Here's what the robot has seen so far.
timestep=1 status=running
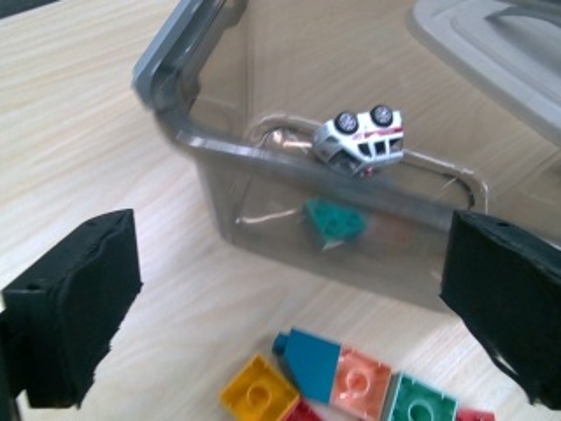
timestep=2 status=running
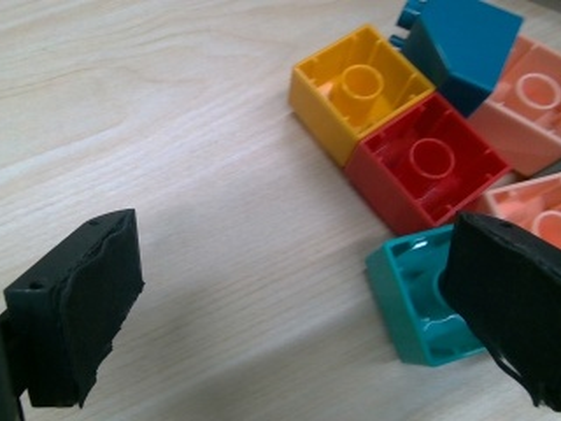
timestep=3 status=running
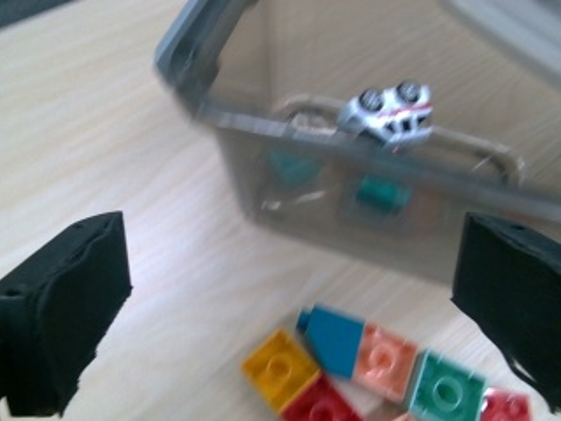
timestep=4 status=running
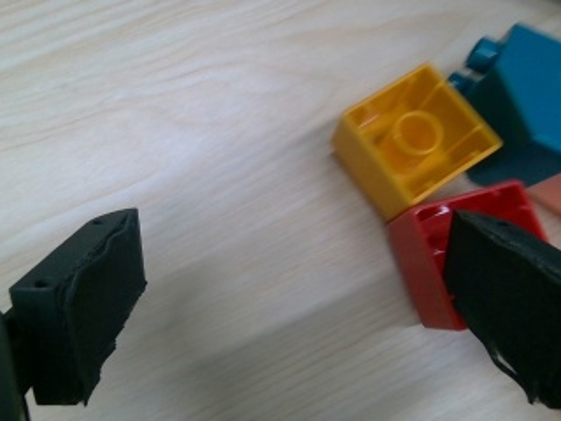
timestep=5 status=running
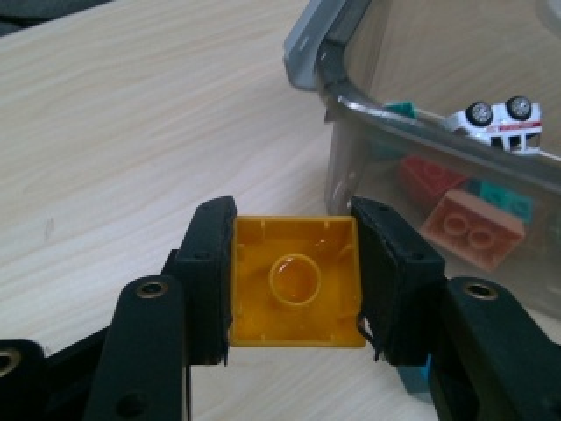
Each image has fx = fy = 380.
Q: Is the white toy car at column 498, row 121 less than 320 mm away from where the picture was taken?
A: Yes
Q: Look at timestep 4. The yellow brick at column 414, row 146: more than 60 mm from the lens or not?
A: Yes
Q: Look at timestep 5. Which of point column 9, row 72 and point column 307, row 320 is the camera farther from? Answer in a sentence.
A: Point column 9, row 72 is further.
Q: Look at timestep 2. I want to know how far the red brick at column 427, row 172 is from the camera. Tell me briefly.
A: 119 mm or so.
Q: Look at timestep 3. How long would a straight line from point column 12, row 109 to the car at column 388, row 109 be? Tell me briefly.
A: 304 mm or so.
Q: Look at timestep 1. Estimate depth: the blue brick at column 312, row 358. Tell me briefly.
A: Roughly 204 mm.
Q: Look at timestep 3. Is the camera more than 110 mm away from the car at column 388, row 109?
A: Yes
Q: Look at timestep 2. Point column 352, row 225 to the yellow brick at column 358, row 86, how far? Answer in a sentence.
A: That's roughly 45 mm.
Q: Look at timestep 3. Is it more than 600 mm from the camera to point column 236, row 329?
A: No
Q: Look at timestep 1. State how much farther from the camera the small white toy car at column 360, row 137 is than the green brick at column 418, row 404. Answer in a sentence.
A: The small white toy car at column 360, row 137 sits 67 mm further back.
